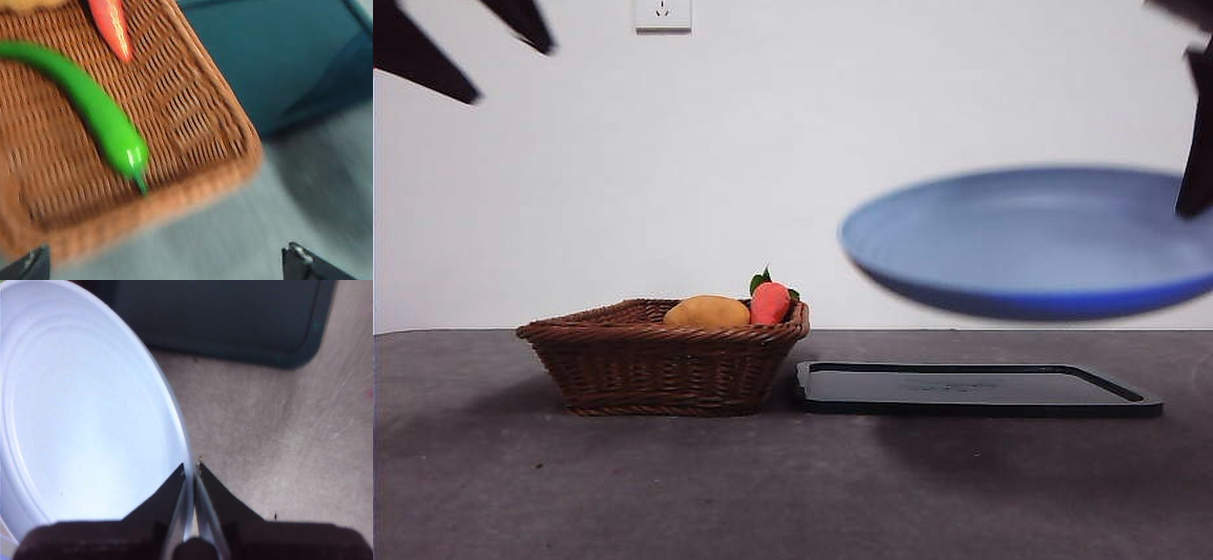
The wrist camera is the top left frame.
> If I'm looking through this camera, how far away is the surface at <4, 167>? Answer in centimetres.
Approximately 32.2 centimeters.
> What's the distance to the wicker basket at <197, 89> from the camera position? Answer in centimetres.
Approximately 37.2 centimeters.
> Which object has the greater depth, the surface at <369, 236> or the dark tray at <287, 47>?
The dark tray at <287, 47>.
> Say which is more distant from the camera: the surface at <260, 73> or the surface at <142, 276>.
The surface at <260, 73>.
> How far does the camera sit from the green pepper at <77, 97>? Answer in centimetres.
Approximately 35.4 centimeters.
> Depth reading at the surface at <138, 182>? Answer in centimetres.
Approximately 34.7 centimeters.
